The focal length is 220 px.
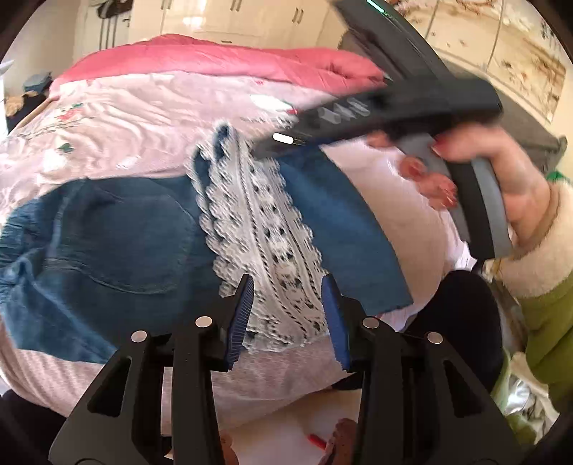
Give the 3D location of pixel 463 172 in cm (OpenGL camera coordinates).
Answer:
(11.5, 3.6, -10.5)

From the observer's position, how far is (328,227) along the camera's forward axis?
20.1 cm

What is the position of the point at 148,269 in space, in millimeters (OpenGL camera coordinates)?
(-96, -29, -130)

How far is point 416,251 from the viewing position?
251 millimetres

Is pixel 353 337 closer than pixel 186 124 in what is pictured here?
Yes

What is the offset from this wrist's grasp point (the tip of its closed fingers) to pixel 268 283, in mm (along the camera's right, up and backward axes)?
(-12, -2, -12)

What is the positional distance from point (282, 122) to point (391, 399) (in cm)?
46.0

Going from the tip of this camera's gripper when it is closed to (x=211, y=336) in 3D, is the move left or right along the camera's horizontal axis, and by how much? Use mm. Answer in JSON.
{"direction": "left", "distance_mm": 27}

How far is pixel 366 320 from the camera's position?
0.255 ft

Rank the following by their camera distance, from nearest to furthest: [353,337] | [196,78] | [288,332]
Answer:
[353,337], [288,332], [196,78]

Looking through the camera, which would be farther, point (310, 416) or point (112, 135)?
point (310, 416)

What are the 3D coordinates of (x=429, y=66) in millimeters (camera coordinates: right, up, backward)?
(72, 81, -70)

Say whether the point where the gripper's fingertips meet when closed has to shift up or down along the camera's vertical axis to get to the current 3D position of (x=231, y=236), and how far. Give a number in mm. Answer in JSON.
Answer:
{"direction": "up", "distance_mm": 29}

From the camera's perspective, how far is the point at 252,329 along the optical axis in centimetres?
12.6

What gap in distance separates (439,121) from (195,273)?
0.177m

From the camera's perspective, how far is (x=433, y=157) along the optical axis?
0.115 metres

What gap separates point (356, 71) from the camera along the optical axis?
0.947 m

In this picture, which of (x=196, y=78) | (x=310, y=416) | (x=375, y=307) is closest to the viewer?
(x=375, y=307)

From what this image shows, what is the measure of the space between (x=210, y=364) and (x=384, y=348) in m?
0.060

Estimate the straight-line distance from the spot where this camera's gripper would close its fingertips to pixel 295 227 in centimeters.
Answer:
6.3

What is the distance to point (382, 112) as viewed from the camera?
0.284ft

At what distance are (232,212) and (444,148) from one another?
0.153m

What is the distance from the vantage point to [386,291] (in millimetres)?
172

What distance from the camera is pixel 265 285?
142mm

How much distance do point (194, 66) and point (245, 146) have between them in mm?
624

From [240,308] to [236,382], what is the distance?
9.0 cm

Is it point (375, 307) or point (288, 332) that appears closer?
point (288, 332)
